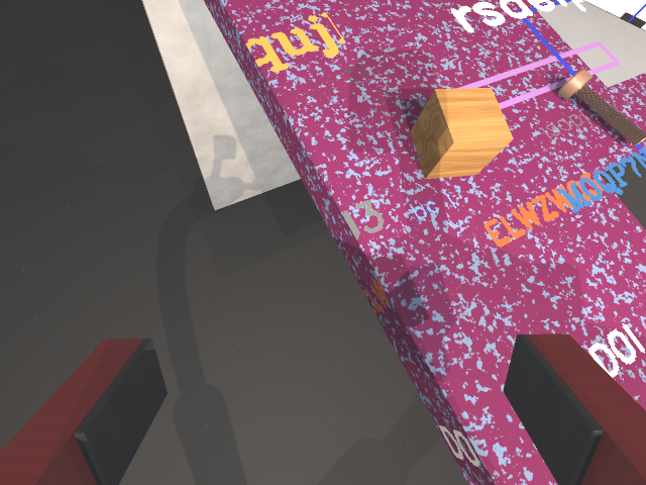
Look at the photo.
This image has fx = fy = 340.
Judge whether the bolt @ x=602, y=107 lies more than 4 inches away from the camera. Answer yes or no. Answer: Yes
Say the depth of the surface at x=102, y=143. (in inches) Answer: Maybe 45.7 inches.
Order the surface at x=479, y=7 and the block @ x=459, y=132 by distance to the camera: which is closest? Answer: The block @ x=459, y=132.
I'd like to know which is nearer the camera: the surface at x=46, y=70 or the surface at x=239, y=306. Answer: Pretty sure it's the surface at x=239, y=306.
